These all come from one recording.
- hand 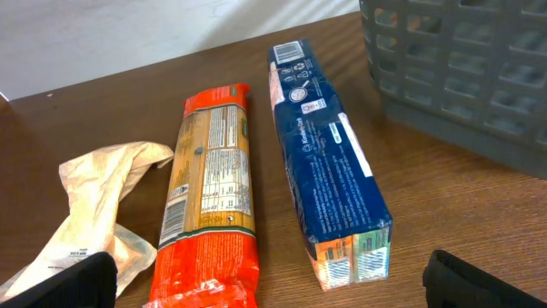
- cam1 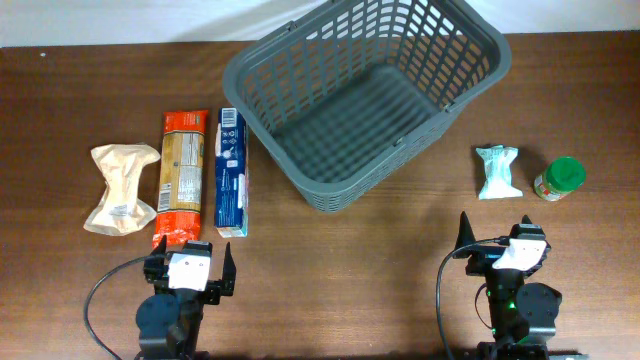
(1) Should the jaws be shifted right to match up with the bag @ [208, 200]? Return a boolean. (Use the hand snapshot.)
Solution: False
